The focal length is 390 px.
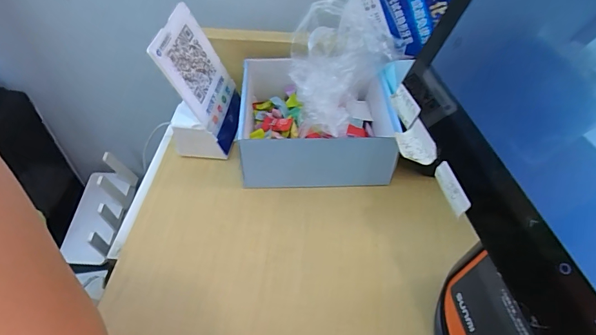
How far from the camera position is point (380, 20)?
0.475 meters

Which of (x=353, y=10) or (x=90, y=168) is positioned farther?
(x=90, y=168)

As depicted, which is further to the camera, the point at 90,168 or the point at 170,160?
the point at 90,168

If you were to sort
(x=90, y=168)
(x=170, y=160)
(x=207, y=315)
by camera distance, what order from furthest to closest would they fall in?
(x=90, y=168), (x=170, y=160), (x=207, y=315)

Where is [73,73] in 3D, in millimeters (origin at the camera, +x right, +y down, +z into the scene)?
(-427, -178, 741)

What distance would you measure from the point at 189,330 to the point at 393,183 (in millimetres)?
282

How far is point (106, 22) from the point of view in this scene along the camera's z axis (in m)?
0.650

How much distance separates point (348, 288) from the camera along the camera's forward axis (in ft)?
1.305

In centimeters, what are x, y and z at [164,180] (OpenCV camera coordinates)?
(-16.6, 1.6, 48.3)

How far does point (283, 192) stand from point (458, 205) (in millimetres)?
256

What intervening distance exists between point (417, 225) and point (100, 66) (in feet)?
2.054

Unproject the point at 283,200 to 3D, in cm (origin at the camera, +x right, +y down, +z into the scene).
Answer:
(-1.8, 4.0, 47.1)

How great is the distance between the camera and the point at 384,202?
0.470 m

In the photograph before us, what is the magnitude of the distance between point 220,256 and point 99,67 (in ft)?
1.652

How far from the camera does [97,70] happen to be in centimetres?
73.0

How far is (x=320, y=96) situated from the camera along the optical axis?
447 mm

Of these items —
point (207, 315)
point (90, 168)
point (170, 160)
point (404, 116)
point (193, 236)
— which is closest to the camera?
point (404, 116)

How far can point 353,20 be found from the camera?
0.467 metres

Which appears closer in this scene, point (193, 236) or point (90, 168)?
point (193, 236)

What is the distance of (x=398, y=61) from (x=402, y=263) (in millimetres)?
241

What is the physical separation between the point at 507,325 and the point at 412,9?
1.162 feet

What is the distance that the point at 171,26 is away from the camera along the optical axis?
44.4cm

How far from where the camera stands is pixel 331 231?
441 millimetres
